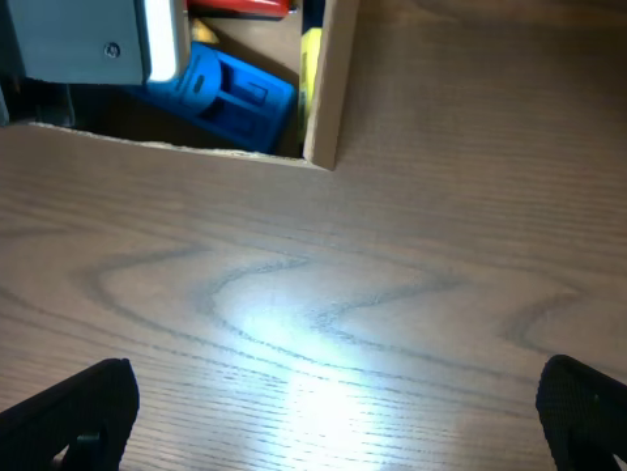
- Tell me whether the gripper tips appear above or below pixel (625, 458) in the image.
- In the image, the gripper tips are above pixel (625, 458).
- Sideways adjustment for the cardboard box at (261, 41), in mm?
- Probably 54 millimeters to the left.
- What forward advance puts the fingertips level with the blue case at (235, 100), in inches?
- Around 8.9 inches to go.
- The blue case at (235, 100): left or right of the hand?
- Left, judging by the image.
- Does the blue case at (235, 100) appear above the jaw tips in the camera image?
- Yes.
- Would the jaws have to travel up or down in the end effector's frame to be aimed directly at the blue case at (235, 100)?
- You'd move up.
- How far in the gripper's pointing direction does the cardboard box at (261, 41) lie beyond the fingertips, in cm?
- 26.4 centimeters forward.
